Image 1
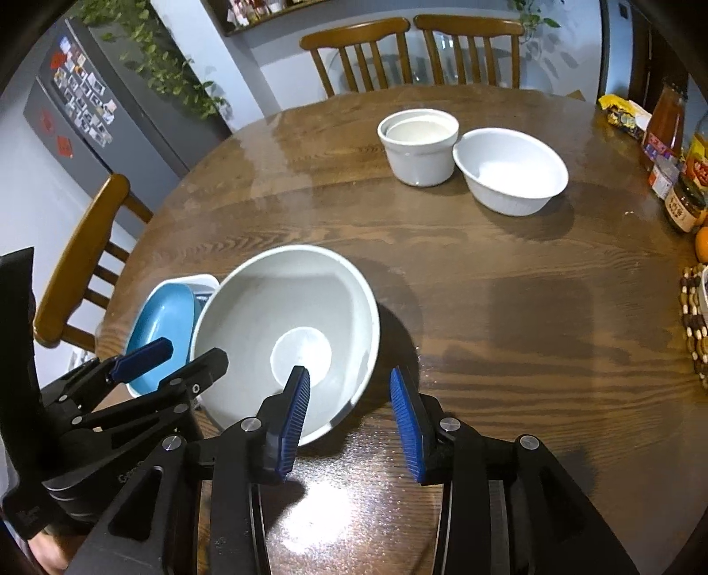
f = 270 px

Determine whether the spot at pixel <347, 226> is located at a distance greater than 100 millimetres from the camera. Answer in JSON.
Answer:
{"result": true}
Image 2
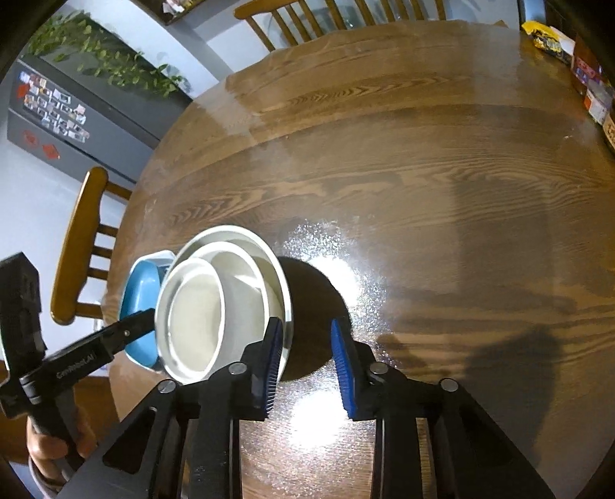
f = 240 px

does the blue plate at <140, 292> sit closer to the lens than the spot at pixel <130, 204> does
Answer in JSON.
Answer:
{"result": true}
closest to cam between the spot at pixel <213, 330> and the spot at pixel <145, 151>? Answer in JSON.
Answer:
{"result": "spot at pixel <213, 330>"}
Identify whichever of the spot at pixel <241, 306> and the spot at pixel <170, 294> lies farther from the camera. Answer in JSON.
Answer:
{"result": "spot at pixel <170, 294>"}
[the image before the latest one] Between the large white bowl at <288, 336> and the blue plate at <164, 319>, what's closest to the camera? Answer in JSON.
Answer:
{"result": "large white bowl"}
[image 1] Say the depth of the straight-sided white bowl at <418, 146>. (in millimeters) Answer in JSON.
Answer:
{"result_mm": 209}
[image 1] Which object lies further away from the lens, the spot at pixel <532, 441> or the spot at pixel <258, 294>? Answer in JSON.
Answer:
{"result": "spot at pixel <258, 294>"}
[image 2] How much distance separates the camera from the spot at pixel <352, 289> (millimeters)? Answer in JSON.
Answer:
{"result_mm": 172}
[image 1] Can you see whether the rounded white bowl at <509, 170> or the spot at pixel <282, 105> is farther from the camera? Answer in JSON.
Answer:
{"result": "spot at pixel <282, 105>"}
